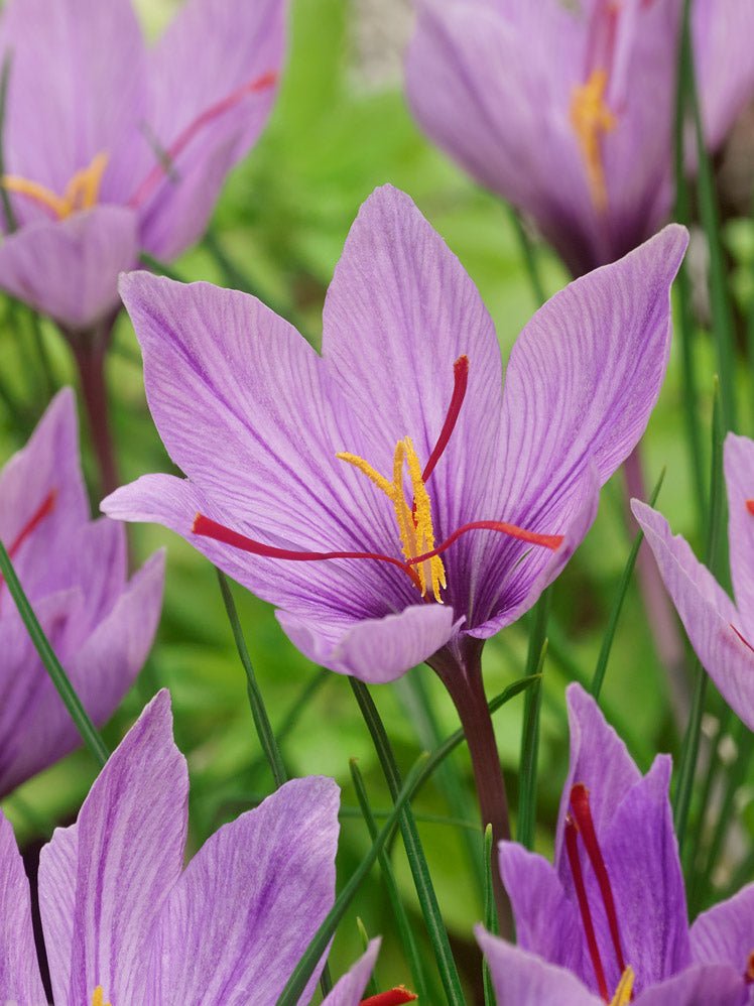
What is the depth value of the flower stem near (480, 754)?
A) 7.1 cm B) 17.3 cm C) 11.0 cm D) 27.0 cm
D) 27.0 cm
